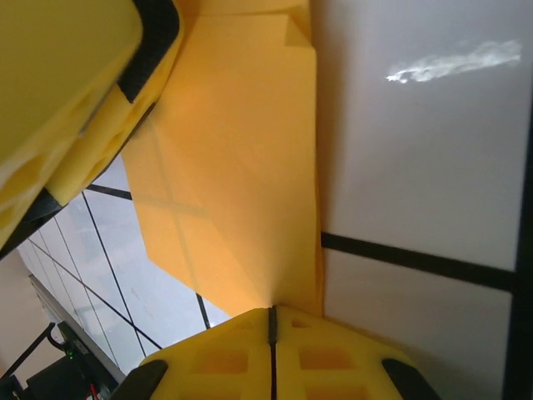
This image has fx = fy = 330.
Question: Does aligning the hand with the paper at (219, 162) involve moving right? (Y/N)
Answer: N

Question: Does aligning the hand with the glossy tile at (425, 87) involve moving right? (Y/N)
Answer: Y

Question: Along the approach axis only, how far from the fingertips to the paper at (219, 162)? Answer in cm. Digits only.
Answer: 1.5

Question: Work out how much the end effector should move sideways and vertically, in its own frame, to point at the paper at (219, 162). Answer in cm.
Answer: 1.4 left, 4.3 up

